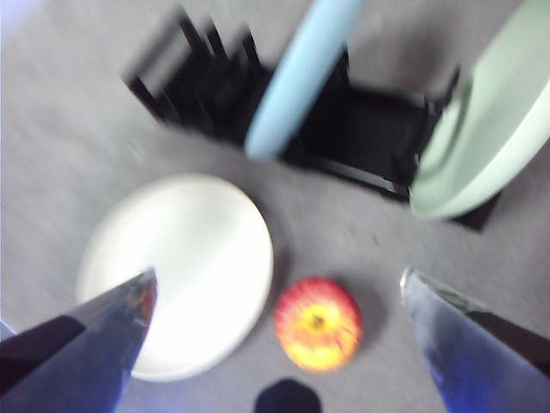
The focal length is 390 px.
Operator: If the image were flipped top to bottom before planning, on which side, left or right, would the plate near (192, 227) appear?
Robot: left
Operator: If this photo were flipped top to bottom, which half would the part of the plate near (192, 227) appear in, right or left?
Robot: left
